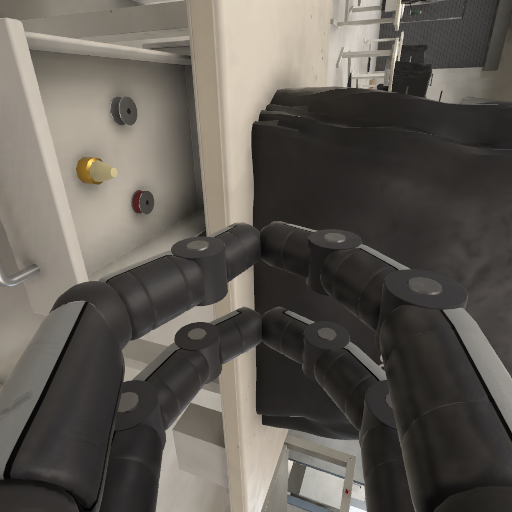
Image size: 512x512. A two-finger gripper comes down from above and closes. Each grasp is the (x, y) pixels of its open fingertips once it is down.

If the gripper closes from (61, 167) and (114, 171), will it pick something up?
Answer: Yes

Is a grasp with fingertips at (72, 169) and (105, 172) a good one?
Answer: Yes

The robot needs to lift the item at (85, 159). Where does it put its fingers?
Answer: [[65, 172], [111, 164]]

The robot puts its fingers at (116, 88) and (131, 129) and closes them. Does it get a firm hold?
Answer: Yes

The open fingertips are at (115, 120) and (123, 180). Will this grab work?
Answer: No

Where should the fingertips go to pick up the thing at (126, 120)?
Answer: [[117, 85], [124, 135]]

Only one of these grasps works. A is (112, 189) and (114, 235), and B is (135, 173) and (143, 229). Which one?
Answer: B

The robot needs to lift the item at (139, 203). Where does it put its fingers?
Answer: [[138, 222], [141, 181]]

